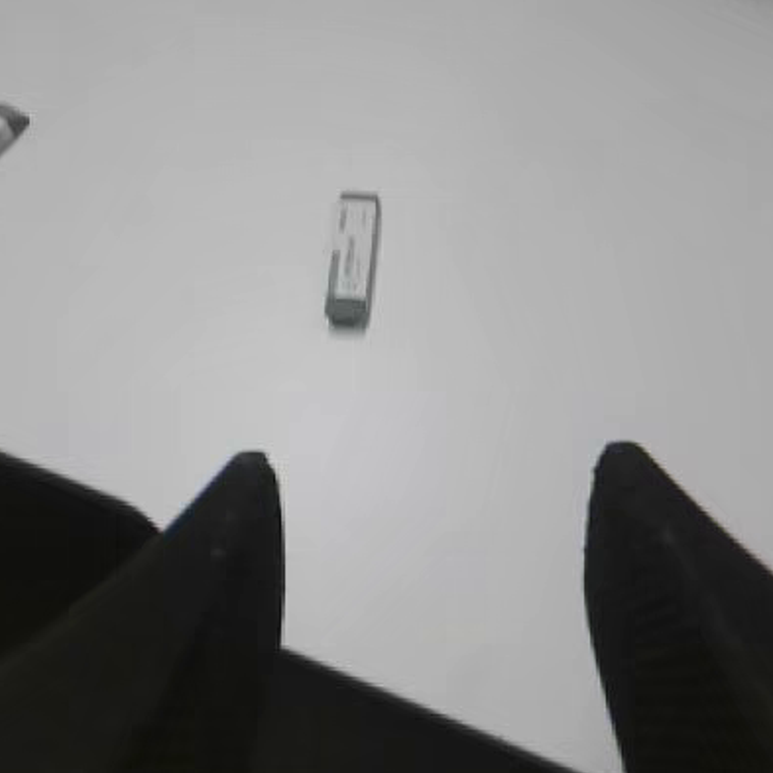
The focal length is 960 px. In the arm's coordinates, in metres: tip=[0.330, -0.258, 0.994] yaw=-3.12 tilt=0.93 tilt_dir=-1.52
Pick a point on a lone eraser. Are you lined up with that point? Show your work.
Lone eraser: pixel (355, 256)
Where the gripper would land if lowered vertically: (459, 722)
Error right in the picture: about -0.035 m
Error up in the picture: about 0.163 m
Picture right, in the arm's axes = (cos(yaw), sin(yaw)) = (cos(-3.12), sin(-3.12)) = (-1.000, -0.022)
Picture up, in the arm's axes = (-sin(yaw), cos(yaw)) = (0.022, -1.000)
Move = error right * picture right + error up * picture up = -0.035 * (-1.000, -0.022) + 0.163 * (0.022, -1.000) = (0.039, -0.162) m
Goal = tip + move = (0.330, -0.258) + (0.039, -0.162) = (0.369, -0.420) m
Length of the move = sqrt(0.039^2 + (-0.162)^2) = 0.167 m
Lined up (within 0.02 m)? 0.167 >= 0.02, so no
